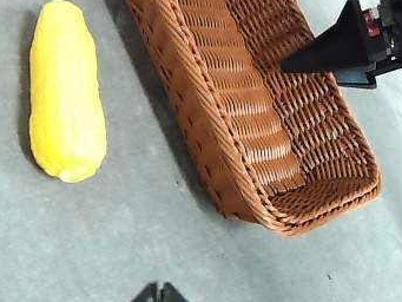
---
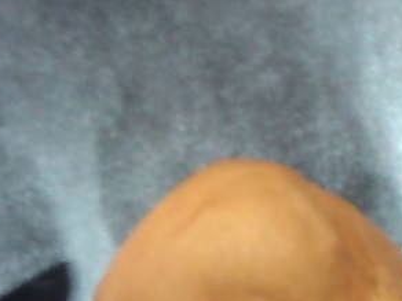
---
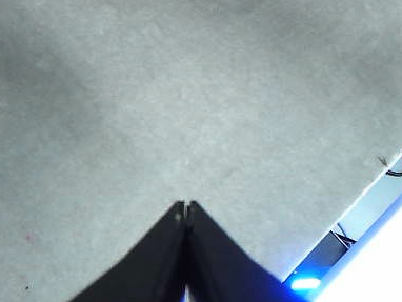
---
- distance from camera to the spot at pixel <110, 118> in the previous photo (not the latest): 130 mm
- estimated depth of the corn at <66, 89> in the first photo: 325 mm
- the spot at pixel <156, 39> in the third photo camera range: 381 mm
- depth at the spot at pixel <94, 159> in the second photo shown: 132 mm
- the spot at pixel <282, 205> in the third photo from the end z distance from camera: 438 mm
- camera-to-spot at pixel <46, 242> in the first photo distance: 309 mm
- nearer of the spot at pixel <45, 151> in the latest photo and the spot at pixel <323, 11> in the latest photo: the spot at pixel <45, 151> in the latest photo
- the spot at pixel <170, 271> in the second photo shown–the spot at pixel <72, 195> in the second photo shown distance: 43 mm
